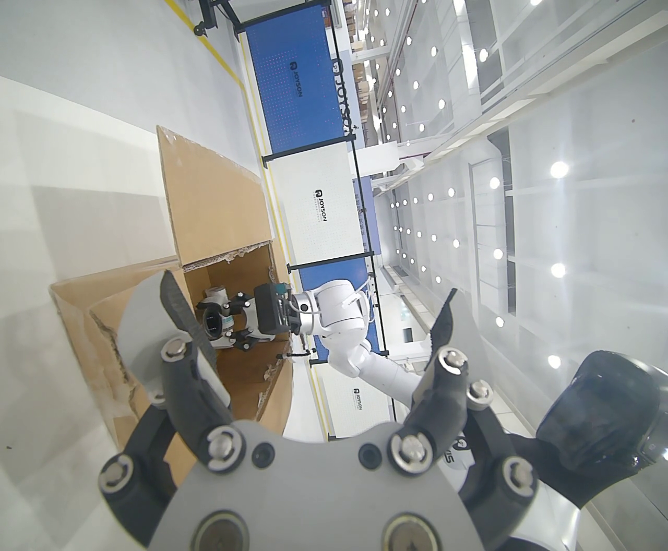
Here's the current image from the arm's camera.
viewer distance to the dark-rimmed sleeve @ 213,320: 0.4 m
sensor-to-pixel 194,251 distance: 0.2 m
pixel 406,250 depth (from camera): 7.6 m
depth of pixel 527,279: 4.4 m
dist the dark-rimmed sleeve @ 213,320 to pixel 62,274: 0.2 m
